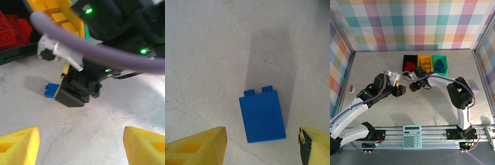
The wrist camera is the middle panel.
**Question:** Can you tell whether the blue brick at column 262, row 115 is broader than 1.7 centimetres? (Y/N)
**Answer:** Y

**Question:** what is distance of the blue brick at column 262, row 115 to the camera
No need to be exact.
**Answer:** 11 centimetres

